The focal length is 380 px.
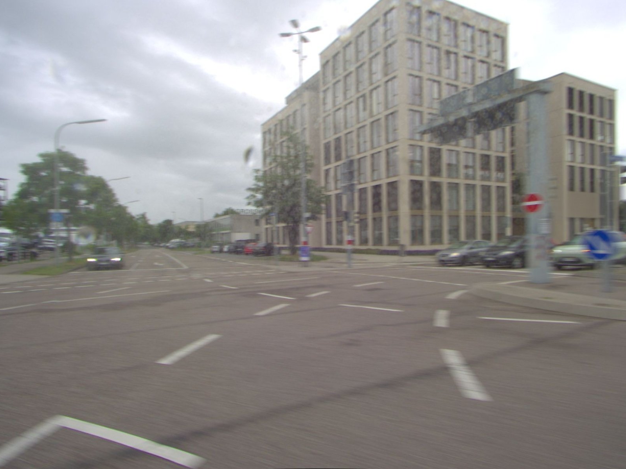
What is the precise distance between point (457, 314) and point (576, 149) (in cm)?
5933

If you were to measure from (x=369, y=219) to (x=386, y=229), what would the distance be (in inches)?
126

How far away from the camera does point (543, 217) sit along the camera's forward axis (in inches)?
452

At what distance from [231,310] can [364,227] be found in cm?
3834

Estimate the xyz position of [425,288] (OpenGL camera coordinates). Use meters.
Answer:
(3.27, -1.51, -11.13)

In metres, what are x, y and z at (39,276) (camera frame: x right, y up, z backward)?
(-13.90, -2.04, -19.70)

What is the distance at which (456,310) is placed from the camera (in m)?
7.76

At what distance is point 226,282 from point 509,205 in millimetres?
43157

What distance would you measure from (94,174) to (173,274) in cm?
1513

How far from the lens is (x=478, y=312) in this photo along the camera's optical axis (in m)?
7.54

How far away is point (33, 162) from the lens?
26.6 meters

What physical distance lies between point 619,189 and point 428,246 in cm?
3147

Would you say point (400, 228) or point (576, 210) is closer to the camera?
point (400, 228)

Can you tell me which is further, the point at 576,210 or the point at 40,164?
the point at 576,210

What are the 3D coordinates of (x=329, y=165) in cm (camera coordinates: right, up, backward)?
(225, 897, -5220)

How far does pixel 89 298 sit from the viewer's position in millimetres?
10510

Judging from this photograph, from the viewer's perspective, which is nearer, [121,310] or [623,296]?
[121,310]

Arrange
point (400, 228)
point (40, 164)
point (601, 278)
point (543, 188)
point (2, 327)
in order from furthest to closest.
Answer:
1. point (400, 228)
2. point (40, 164)
3. point (601, 278)
4. point (543, 188)
5. point (2, 327)

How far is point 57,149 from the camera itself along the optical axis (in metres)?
24.5

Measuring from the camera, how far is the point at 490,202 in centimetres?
4545

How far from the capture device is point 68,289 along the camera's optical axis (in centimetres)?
1284

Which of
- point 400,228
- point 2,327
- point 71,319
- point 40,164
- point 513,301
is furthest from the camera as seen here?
point 400,228

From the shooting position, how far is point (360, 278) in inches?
578
